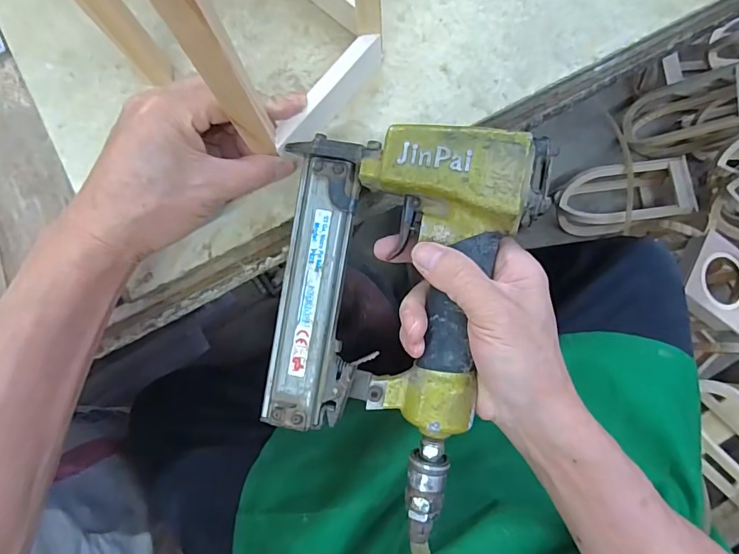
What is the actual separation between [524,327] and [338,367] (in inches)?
4.43

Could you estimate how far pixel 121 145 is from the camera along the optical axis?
23.1cm

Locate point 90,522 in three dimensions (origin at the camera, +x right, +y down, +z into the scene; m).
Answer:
(-0.274, 0.242, 0.455)

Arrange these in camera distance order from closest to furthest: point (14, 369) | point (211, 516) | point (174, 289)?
point (14, 369) → point (174, 289) → point (211, 516)

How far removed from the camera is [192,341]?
0.810 meters

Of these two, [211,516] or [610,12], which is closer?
[610,12]

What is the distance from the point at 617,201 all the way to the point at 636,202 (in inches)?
1.82

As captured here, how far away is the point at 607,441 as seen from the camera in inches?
9.11

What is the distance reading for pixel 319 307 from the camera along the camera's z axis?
0.266m

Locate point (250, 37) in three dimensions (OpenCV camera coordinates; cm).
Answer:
(-8.3, -16.9, 31.8)

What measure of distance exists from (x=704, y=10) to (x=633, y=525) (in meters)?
0.362

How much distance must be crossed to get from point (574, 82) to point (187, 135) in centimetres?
27.3

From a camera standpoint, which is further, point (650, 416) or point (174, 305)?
point (650, 416)

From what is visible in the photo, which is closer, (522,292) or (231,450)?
(522,292)

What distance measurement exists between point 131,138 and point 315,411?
0.178 m

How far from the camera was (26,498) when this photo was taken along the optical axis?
22.1 centimetres

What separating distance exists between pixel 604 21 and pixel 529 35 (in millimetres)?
56

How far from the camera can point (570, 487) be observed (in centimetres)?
23.6

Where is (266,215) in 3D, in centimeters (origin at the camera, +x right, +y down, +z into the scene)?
(-6.7, -4.0, 29.6)

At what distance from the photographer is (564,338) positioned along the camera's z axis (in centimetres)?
42.2

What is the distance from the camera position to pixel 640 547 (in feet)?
0.746

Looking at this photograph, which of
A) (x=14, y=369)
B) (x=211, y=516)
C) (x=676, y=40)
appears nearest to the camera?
(x=14, y=369)

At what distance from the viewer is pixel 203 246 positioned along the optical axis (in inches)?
11.53
